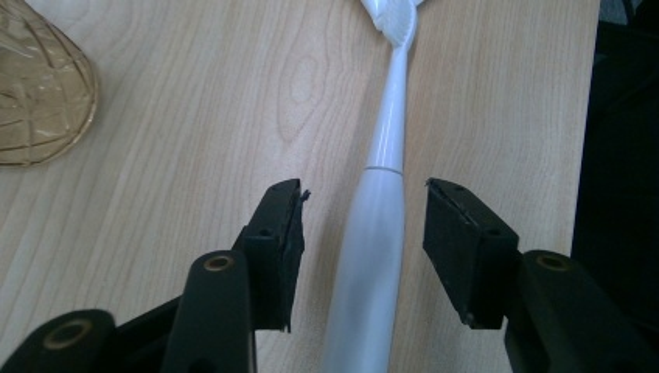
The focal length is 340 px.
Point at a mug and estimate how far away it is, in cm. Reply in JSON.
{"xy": [39, 94], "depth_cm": 13.4}
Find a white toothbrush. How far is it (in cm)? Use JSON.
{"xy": [378, 202], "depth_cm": 12.8}
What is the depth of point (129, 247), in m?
0.149
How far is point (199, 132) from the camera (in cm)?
15.8
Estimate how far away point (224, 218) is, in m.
0.150
